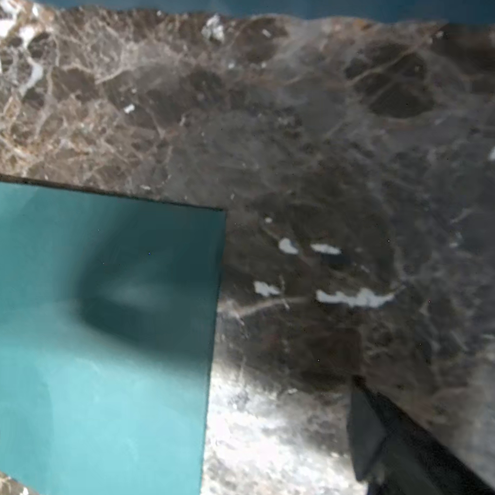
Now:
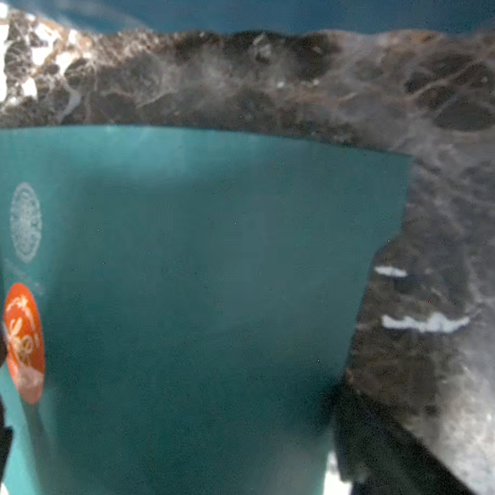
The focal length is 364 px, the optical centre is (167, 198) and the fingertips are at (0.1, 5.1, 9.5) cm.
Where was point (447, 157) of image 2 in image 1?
[380, 142]
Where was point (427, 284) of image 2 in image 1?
[358, 262]
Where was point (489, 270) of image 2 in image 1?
[413, 250]
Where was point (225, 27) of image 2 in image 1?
[180, 8]
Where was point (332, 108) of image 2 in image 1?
[278, 91]
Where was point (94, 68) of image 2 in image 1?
[56, 43]
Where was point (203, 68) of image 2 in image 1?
[159, 47]
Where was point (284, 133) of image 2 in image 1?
[233, 114]
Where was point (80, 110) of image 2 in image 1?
[42, 83]
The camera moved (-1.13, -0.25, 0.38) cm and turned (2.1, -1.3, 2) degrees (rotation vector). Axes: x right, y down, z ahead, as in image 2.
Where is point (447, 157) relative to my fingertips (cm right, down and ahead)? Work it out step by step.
In image 1: (380, 142)
Lens distortion: small
Without the rotation = (380, 142) rotated by (-2.1, 1.3, -2) degrees = (388, 147)
Parallax in x = 388 - 447 = -59 px
Pixels from centre = 388 - 167 = 221 px
Depth = (focal length * move right - pixels from centre * move ahead) / parallax = (364 * (-1.13) - 221 * 0.38) / (-59) = (-411.32 - 83.98) / (-59) = -495.3 / (-59) = 8.4 cm
Right of the camera = (x - centre x) * depth / focal length = (447 - 167) * 8.4 / 364 = 6.5 cm
Down from the camera = (y - centre y) * depth / focal length = (157 - 198) * 8.4 / 364 = -0.9 cm
Offset = (right, down, depth) - fingertips = (6.5, -0.9, 8.4) - (0.1, 5.1, 9.5) = (6.4, -6.0, -1.1) cm
Would the fingertips close on that exact spot? no
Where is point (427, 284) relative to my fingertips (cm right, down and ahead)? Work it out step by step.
In image 1: (358, 262)
Lens distortion: small
Without the rotation = (358, 262) rotated by (-2.1, 1.3, -2) degrees = (372, 270)
Parallax in x = 372 - 427 = -55 px
Pixels from centre = 372 - 167 = 205 px
Depth = (focal length * move right - pixels from centre * move ahead) / parallax = (364 * (-1.13) - 205 * 0.38) / (-55) = (-411.32 - 77.9) / (-55) = -489.22 / (-55) = 8.9 cm
Right of the camera = (x - centre x) * depth / focal length = (427 - 167) * 8.9 / 364 = 6.4 cm
Down from the camera = (y - centre y) * depth / focal length = (284 - 198) * 8.9 / 364 = 2.1 cm
Offset = (right, down, depth) - fingertips = (6.4, 2.1, 8.9) - (0.1, 5.1, 9.5) = (6.3, -3.0, -0.6) cm
Would the fingertips close on that exact spot? no
